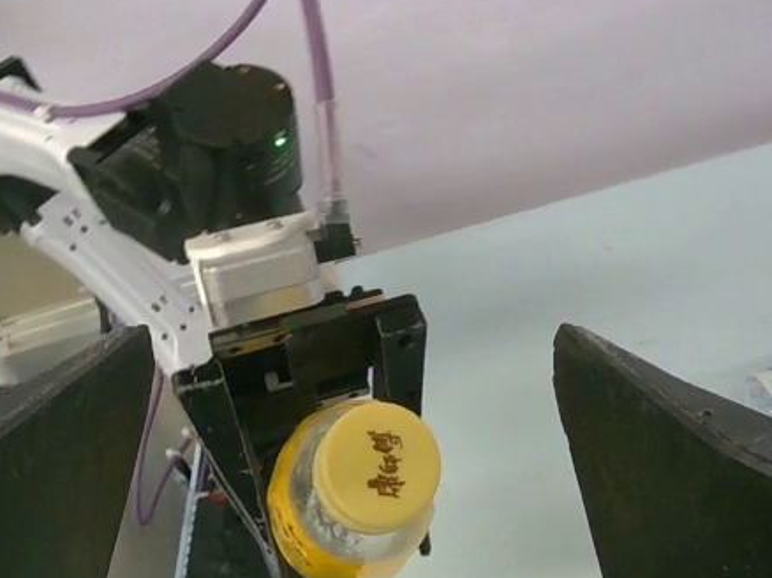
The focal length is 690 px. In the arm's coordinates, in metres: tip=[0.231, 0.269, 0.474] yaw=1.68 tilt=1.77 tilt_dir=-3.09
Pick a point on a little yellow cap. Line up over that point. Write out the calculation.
Little yellow cap: at (381, 478)
Where the gripper would land: (393, 437)
Error right in the image ≈ -0.005 m
Error up in the image ≈ -0.008 m
Image right, in the arm's axes = (cos(yaw), sin(yaw)) = (cos(1.68), sin(1.68)) = (-0.109, 0.994)
Image up, in the arm's axes = (-sin(yaw), cos(yaw)) = (-0.994, -0.109)
Move = error right · image right + error up · image up = -0.005 · (-0.109, 0.994) + (-0.008) · (-0.994, -0.109) = (0.008, -0.004) m
Goal = tip + move = (0.231, 0.269) + (0.008, -0.004) = (0.239, 0.265) m
Distance to move = √(0.008² + (-0.004)²) = 0.009 m
Lined up already (within 0.02 m)? 0.009 < 0.02, so yes
